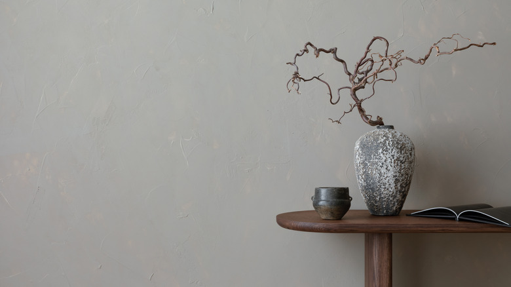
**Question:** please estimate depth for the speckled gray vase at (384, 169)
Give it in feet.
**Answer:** About 7.0ft.

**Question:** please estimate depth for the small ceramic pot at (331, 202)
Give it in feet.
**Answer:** About 6.6ft.

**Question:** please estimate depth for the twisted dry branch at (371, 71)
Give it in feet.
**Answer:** About 7.9ft.

